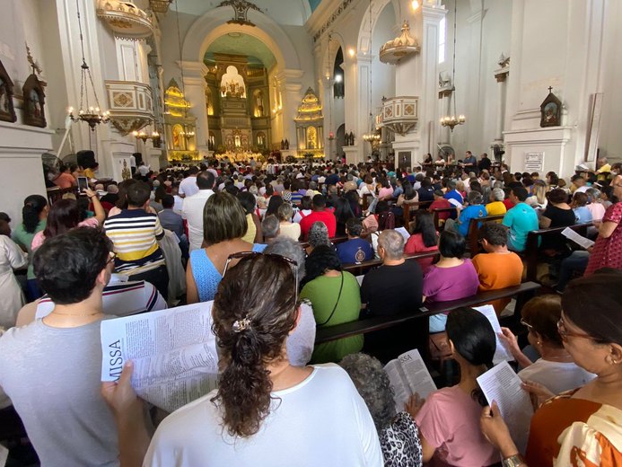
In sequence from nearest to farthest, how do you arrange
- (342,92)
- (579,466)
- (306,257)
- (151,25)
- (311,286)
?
(579,466) < (311,286) < (306,257) < (151,25) < (342,92)

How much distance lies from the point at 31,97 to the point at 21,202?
128 cm

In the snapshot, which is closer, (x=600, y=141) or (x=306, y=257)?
(x=306, y=257)

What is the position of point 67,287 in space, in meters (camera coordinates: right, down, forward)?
(-0.78, 0.18, 1.26)

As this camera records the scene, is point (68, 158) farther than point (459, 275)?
Yes

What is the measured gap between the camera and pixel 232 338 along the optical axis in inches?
31.4

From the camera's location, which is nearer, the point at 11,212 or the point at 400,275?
the point at 400,275

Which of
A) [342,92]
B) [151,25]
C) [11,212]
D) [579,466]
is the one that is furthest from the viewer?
[342,92]

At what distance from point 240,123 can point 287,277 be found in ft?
97.2

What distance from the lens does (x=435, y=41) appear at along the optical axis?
12154mm

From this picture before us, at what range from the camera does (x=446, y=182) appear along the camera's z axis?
22.9 ft

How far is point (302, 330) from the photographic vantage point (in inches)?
66.1

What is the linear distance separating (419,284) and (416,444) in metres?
1.28

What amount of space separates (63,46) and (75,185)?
4364 mm

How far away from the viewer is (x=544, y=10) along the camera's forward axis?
332 inches

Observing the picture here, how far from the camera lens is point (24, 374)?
3.94 ft

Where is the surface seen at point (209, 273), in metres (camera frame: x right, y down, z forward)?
(-0.55, 0.22, 2.11)

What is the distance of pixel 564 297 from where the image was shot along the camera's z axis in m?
1.04

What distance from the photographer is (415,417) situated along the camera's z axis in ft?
4.68

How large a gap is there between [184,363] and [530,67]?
34.9ft

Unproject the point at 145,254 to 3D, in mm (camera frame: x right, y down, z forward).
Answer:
(-1111, 143, 2609)

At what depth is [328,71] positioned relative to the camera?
21.6 m

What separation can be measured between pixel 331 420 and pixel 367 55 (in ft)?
62.2
